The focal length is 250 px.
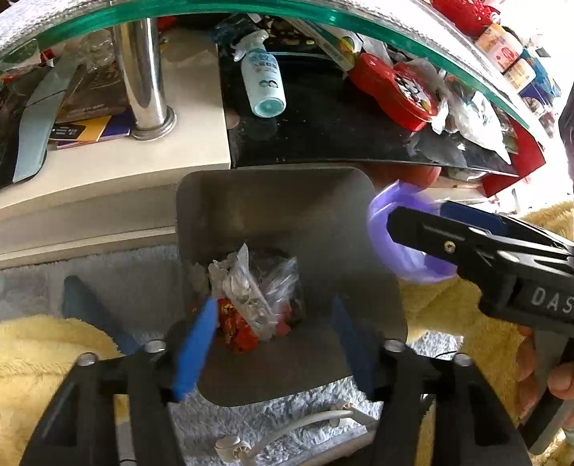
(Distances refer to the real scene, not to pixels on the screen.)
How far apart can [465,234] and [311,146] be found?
0.695 feet

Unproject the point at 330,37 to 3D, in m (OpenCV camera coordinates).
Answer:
(0.069, -0.296, 0.284)

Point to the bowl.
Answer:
[408,258]

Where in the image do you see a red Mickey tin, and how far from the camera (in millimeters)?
(396, 90), 294 millimeters

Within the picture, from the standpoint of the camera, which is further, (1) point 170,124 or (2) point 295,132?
(2) point 295,132

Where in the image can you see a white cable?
(308, 421)

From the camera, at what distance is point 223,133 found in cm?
23.0

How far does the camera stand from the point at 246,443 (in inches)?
11.85

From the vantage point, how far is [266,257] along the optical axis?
0.39m

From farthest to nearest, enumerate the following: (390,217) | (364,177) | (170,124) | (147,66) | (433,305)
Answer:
(433,305) → (364,177) → (170,124) → (147,66) → (390,217)

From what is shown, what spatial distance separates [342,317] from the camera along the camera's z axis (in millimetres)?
101

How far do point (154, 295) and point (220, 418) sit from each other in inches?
9.46

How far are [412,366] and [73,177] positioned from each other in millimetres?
285

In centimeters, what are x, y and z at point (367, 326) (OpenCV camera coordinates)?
(3.2, 3.7, 9.0)

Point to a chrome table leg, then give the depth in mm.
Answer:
(147, 78), 150 mm

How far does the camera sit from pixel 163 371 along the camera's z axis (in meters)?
0.06

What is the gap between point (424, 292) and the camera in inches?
11.91

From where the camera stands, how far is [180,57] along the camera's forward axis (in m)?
0.25

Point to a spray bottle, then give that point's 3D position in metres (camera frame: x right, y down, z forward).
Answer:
(261, 74), at (-0.026, -0.177, 0.233)

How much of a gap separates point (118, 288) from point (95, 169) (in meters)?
0.24

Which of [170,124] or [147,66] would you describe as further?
[170,124]

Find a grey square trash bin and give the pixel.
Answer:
[275, 202]

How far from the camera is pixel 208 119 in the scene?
0.23m
